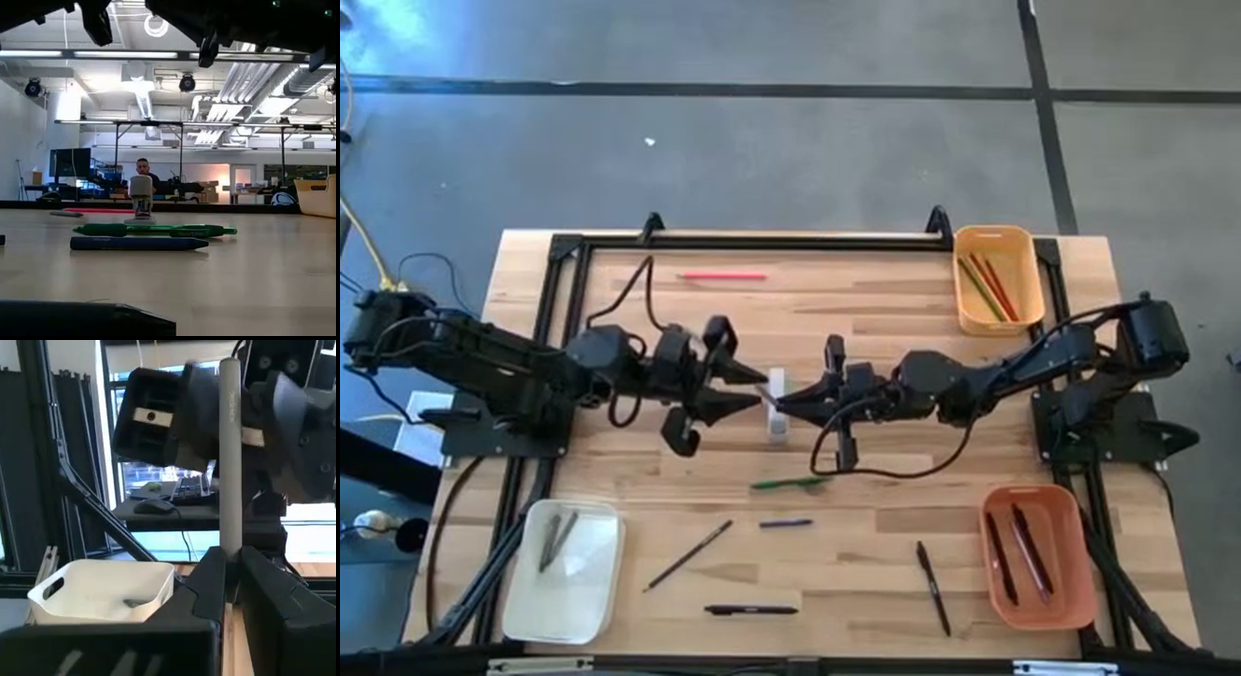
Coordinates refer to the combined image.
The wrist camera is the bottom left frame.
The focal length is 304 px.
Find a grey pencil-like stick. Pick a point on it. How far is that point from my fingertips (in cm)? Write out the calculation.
Where the fingertips would meet: at (234, 560), depth ≈ 10.9 cm
Grey pencil-like stick: at (230, 451), depth ≈ 10.9 cm
Forward = object depth - fingertip depth = 10.9 - 10.9 = 0.0 cm
Right of the fingertips ≈ -0.2 cm
Down from the fingertips ≈ -3.9 cm
Total distance = sqrt(forward^2 + right^2 + down^2) = sqrt(0.0^2 + (-0.2)^2 + (-3.9)^2) = 3.9 cm
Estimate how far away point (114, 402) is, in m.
3.31
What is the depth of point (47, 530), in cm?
54.1
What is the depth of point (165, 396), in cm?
18.5
